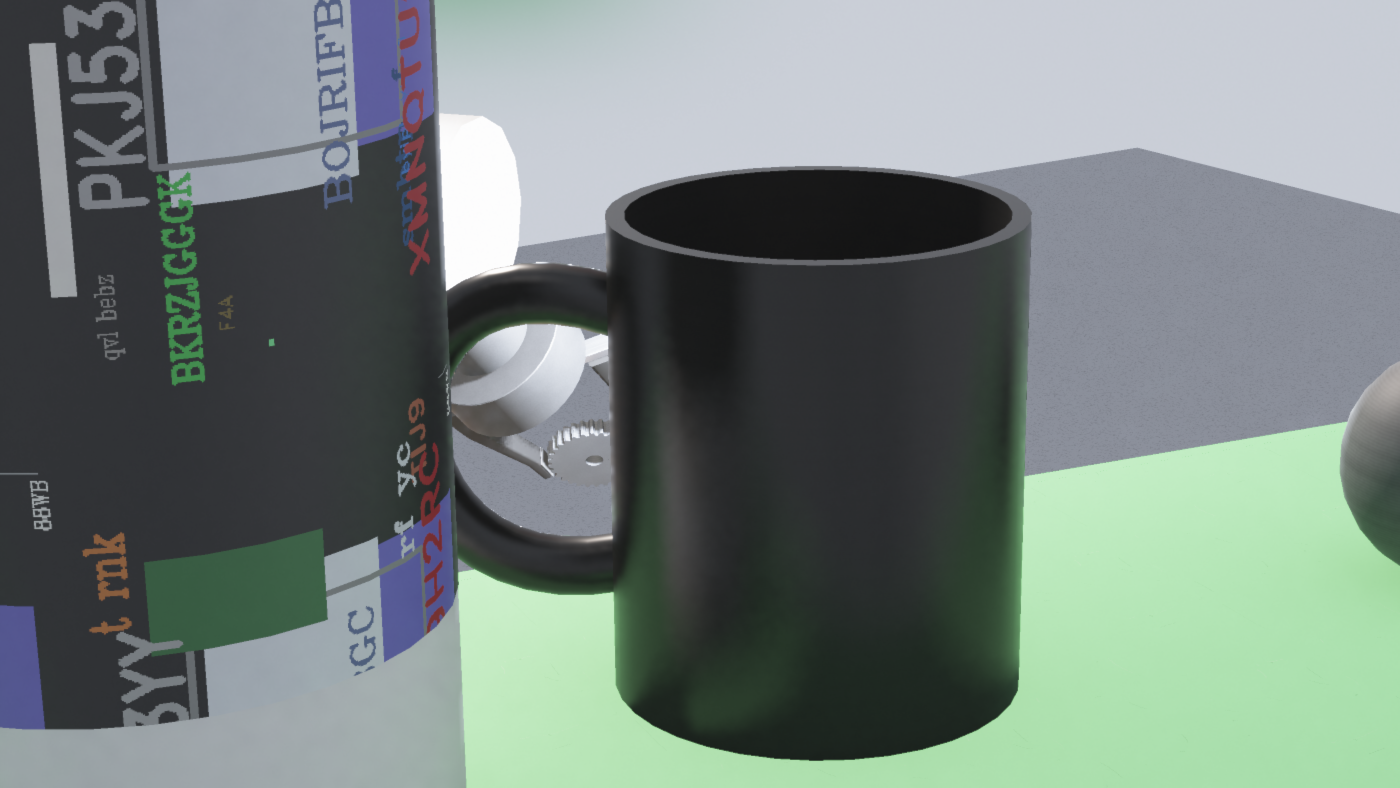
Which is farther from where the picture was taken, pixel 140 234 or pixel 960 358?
pixel 960 358

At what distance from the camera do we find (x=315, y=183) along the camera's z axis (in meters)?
0.311

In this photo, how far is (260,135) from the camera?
30.5cm

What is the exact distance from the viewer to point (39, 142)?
29.5cm

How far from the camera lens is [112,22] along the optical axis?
29.3 cm

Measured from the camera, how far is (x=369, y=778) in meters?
0.338

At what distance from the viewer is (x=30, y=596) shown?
31.2cm

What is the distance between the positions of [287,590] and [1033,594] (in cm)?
18.0

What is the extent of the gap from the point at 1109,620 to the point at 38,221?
8.68 inches

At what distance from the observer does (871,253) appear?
438 mm

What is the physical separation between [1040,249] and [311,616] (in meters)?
5.835

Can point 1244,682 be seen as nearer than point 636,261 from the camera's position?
No

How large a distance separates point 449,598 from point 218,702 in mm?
43

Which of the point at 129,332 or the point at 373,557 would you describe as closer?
the point at 129,332

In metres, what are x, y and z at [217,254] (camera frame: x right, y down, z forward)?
(-0.057, -0.016, 0.305)

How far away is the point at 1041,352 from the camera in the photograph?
5.277 metres

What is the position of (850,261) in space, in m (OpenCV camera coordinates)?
(0.022, -0.019, 0.377)
